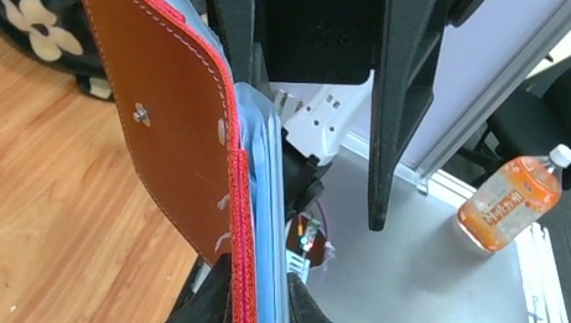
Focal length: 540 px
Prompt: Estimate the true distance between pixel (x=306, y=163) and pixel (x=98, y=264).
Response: About 0.252m

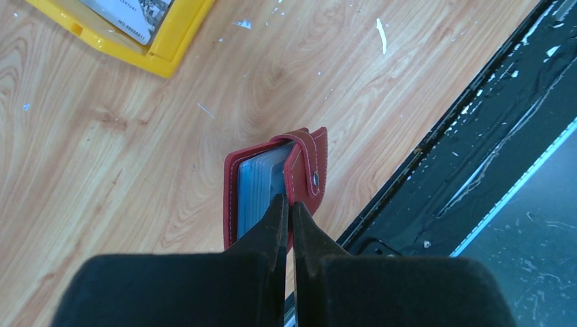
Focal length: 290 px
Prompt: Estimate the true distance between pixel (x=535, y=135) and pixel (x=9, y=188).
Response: About 0.589m

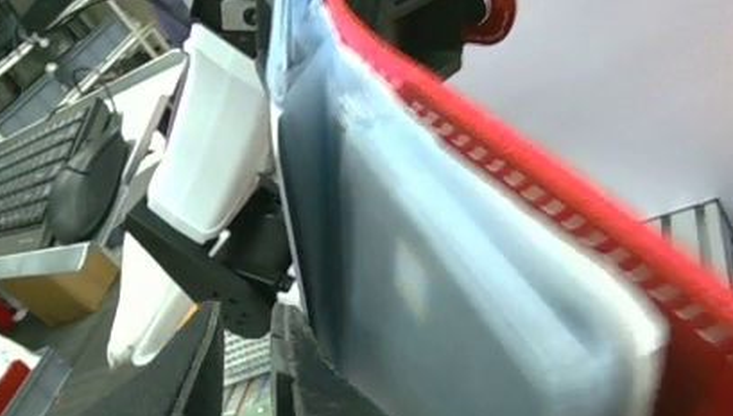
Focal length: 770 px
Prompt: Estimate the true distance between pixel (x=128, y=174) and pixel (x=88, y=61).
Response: About 4.028m

